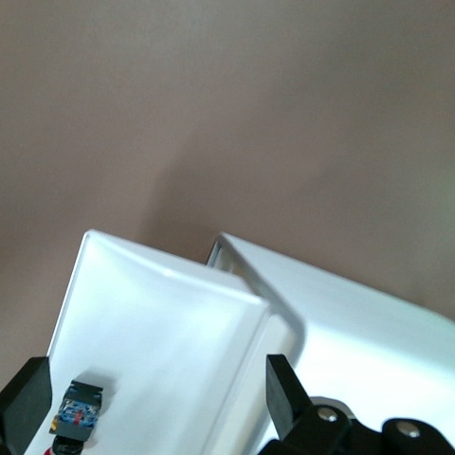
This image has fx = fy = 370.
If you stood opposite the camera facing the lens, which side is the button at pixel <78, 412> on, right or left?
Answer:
Right
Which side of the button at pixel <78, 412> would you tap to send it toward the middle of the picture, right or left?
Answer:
Left
